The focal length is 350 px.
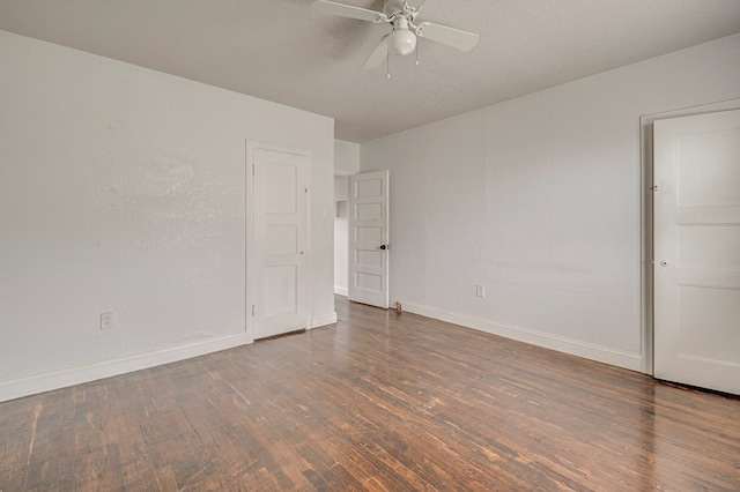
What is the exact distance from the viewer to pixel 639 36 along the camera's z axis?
2.55m

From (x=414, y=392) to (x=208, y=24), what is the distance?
304 centimetres

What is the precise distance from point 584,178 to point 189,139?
150 inches

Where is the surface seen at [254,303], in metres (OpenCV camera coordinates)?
(-1.27, 0.63, 3.82)

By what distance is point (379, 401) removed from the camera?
8.16 ft

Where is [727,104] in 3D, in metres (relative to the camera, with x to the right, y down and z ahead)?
(2.69, -1.07, 2.61)

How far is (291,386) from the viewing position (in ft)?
8.94

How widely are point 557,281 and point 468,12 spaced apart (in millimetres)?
2592

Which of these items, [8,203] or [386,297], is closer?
[8,203]

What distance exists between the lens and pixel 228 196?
11.8ft

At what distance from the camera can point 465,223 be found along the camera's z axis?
4.37m

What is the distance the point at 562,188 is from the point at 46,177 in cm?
448

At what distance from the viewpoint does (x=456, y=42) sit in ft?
7.32

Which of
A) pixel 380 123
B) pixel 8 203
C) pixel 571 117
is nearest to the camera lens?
pixel 8 203

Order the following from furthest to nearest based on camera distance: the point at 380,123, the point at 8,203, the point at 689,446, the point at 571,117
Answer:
the point at 380,123 → the point at 571,117 → the point at 8,203 → the point at 689,446

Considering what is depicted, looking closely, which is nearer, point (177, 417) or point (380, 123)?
point (177, 417)

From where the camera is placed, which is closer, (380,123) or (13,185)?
(13,185)

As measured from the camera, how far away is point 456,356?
3.37 m

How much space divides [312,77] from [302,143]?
104 centimetres

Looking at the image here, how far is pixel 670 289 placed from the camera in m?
2.80

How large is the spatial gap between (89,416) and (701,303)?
449 centimetres

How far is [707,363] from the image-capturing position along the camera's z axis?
264 centimetres

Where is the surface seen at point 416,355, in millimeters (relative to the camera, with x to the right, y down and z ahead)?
(458, 1069, 3398)
